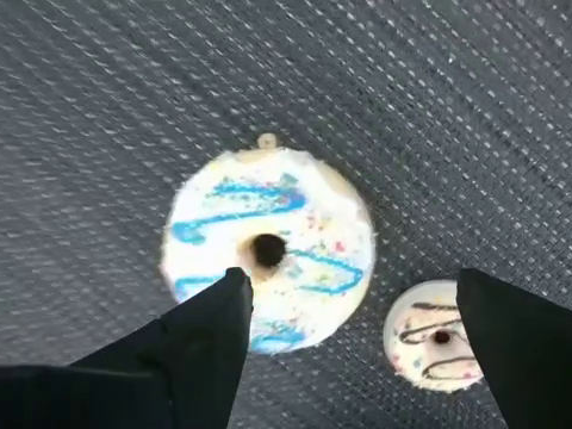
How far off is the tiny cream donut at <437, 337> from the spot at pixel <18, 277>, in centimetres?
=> 19.3
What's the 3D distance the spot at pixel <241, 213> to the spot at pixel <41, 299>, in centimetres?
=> 12.8
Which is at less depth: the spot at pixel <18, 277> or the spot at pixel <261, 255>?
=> spot at pixel <261, 255>
